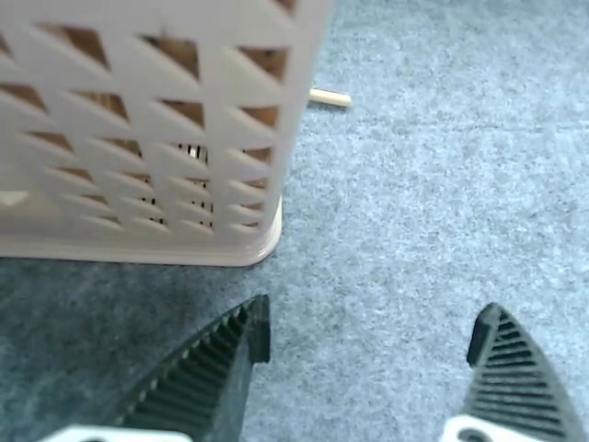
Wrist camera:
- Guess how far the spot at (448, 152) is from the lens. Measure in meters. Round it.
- approx. 0.22 m
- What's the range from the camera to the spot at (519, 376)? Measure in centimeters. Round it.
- approx. 9 cm
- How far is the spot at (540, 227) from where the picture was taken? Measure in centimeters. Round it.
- approx. 21 cm
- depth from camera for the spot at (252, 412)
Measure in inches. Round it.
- approx. 6 in
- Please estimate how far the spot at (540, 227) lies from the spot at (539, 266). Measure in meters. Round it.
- approx. 0.02 m
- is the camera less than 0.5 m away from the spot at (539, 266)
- yes
